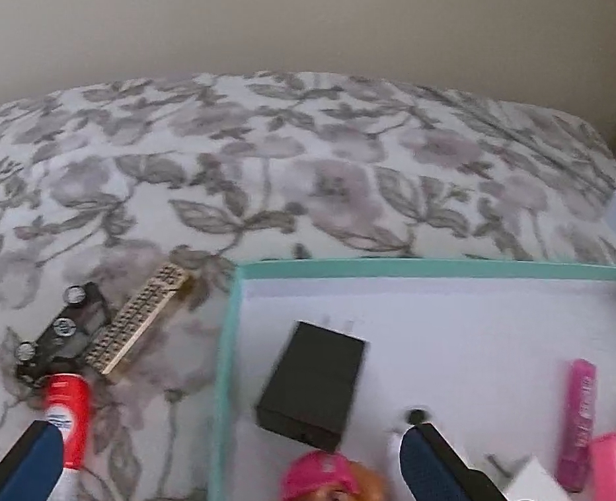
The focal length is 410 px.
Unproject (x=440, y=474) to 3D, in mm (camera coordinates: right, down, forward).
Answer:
(33, 50, 81)

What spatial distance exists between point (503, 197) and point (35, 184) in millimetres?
406

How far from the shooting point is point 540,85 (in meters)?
0.44

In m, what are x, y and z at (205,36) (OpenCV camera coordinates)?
(-0.109, -0.260, 0.429)

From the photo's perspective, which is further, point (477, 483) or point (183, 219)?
point (183, 219)

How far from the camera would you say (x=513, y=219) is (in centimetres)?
28.7

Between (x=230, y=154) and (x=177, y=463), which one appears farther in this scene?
(x=230, y=154)

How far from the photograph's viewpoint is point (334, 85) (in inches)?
16.04

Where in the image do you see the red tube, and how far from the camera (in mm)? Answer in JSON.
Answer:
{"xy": [69, 421], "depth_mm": 166}

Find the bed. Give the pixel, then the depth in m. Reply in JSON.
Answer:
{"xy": [287, 183], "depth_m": 0.297}

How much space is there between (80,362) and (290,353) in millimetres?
119

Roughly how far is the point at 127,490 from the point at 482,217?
0.954ft

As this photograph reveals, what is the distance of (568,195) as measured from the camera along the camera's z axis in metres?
0.32

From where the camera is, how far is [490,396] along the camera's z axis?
0.655 feet

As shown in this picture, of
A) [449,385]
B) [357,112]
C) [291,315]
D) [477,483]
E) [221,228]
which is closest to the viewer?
[477,483]

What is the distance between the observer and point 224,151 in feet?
1.08

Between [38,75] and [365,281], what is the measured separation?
0.53 metres

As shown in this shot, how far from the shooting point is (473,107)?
39.6 cm

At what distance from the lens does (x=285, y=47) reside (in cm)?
43.9
